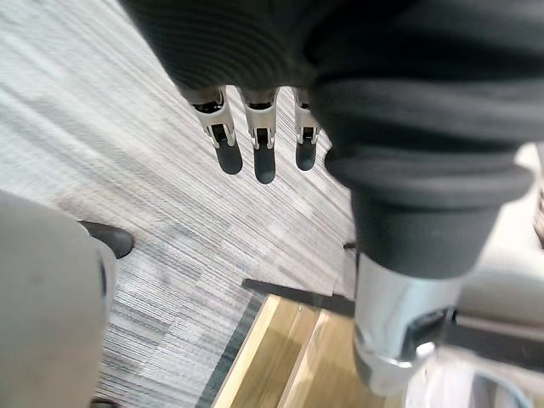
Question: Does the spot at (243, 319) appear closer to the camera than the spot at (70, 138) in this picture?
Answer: Nope

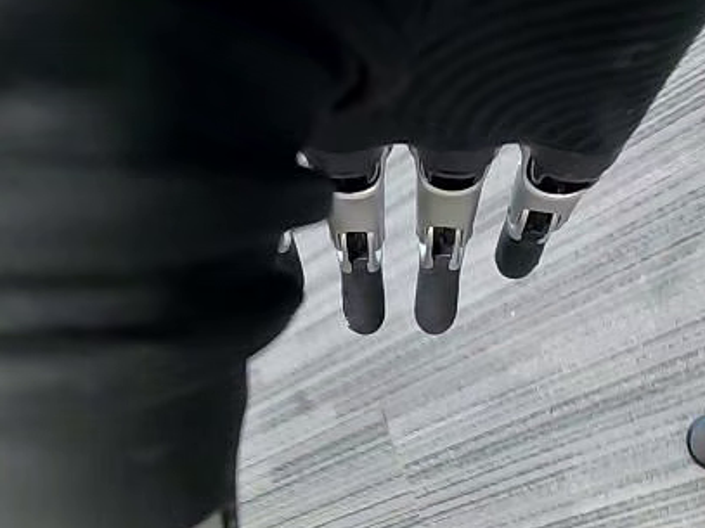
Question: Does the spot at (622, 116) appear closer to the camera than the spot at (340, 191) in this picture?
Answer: Yep

